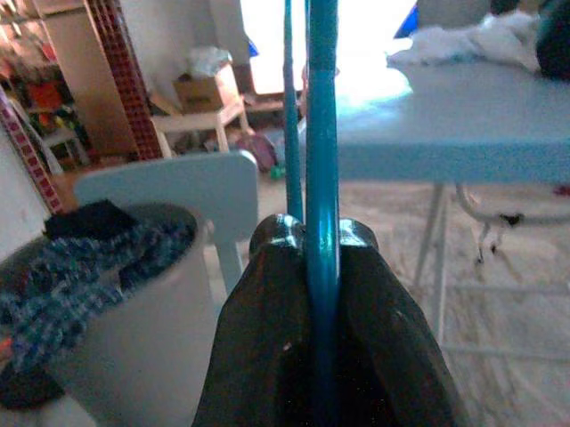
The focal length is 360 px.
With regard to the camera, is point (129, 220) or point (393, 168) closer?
point (393, 168)

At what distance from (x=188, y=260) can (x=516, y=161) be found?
0.398 metres

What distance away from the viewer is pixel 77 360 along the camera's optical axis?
1.358ft

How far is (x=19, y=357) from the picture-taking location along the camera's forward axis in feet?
1.151

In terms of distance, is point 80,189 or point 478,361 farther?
point 478,361

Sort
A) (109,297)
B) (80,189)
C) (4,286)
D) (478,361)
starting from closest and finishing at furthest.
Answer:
(109,297) < (4,286) < (80,189) < (478,361)

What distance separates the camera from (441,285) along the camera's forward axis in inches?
31.16

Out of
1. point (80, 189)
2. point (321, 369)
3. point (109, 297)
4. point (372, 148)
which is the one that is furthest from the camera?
point (80, 189)

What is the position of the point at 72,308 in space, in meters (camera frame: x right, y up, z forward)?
(-0.232, -0.103, 0.386)

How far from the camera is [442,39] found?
733mm

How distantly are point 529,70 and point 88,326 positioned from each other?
2.186ft

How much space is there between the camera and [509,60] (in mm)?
578

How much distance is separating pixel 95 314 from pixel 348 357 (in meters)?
0.418

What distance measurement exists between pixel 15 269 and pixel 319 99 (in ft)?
2.191

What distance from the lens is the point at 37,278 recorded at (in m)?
0.504

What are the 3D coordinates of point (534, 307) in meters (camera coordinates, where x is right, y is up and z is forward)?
(0.715, -0.273, 1.029)

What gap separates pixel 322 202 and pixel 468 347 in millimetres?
1061

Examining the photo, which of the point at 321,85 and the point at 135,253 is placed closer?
the point at 321,85

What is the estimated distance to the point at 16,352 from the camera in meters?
0.350

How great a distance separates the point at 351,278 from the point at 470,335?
1.087 m

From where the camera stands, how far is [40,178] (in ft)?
4.705

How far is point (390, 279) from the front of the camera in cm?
6.6

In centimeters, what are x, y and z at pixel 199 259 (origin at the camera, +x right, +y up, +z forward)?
(-12.9, -6.8, 52.7)
